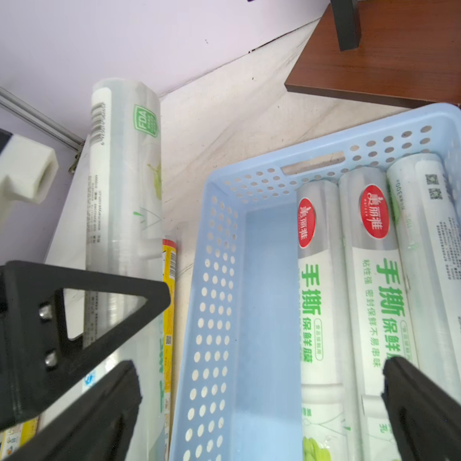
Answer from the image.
- Fingertips to the plastic wrap roll located at <330, 423>, what's the distance?
- 6.1 in.
